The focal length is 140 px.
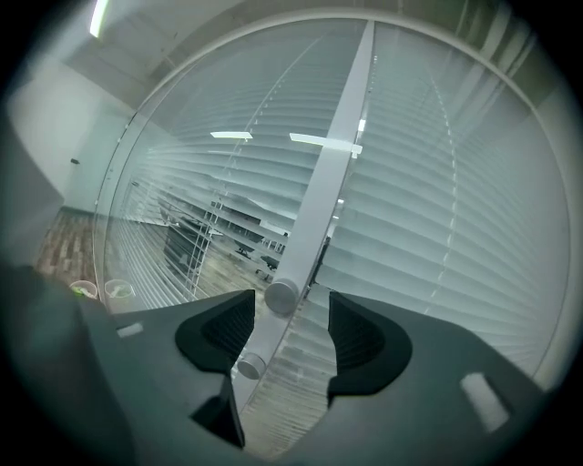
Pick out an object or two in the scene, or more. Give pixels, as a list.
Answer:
- round knob [282, 296]

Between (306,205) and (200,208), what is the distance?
0.186 m

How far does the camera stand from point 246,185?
0.186 metres

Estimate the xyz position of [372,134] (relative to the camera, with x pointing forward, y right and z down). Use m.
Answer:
(0.132, 0.097, -0.116)

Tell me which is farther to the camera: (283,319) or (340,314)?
(283,319)

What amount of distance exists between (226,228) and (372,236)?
0.185 metres

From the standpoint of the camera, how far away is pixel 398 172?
0.121 m

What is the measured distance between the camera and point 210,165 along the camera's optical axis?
21.6cm

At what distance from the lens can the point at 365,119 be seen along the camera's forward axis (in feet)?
0.442

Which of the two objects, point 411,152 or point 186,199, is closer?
point 411,152

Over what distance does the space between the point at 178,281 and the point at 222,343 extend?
0.244 meters

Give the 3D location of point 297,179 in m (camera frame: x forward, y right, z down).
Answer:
(0.163, 0.007, -0.062)

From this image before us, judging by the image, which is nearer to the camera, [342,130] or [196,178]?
[342,130]

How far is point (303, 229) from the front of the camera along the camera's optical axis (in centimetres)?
12.9

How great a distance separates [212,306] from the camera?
0.057 m

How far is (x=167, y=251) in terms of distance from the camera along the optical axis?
226 millimetres

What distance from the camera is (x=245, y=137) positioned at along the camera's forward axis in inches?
7.92
